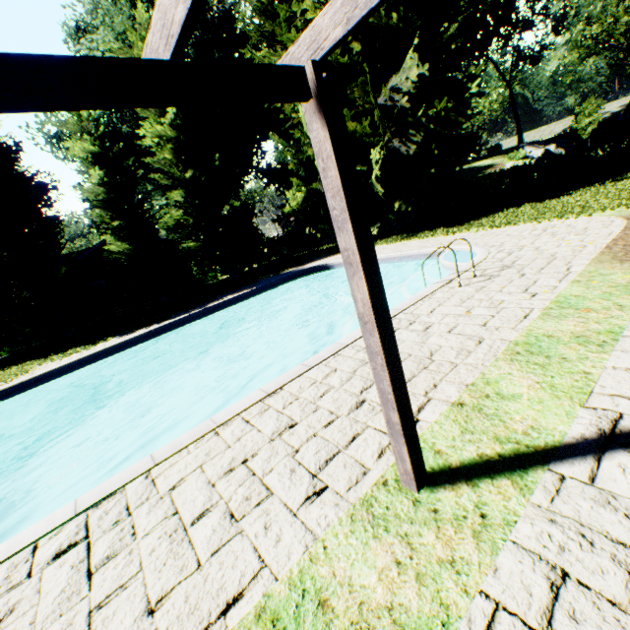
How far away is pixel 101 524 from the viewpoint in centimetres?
320

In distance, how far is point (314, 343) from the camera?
1238cm

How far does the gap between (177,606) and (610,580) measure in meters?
2.69

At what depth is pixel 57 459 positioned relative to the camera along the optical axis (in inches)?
413

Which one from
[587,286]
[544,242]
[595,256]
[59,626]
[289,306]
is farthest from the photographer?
[289,306]

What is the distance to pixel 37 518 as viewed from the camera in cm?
790

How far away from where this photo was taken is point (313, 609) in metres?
1.97

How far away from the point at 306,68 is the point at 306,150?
18.1 m

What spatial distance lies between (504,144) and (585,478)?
81.8 meters

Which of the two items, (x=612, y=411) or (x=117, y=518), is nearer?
(x=612, y=411)

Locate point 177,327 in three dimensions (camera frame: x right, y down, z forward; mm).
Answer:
(-5851, 524, 13422)

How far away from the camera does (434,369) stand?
414 centimetres

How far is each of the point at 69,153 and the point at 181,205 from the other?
6.11 metres

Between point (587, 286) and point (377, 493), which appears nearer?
point (377, 493)

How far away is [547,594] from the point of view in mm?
1724

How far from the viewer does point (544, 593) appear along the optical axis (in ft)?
5.68

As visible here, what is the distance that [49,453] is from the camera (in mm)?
11086

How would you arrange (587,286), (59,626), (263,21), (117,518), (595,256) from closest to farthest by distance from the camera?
(59,626) → (117,518) → (587,286) → (595,256) → (263,21)

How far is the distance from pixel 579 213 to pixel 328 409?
1159 centimetres

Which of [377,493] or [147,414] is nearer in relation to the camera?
[377,493]

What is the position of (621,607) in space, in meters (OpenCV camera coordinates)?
(1.55, 1.48, 1.59)

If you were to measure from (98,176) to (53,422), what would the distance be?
45.0 ft

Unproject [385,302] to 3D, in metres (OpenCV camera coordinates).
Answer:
(0.48, -0.08, 2.16)
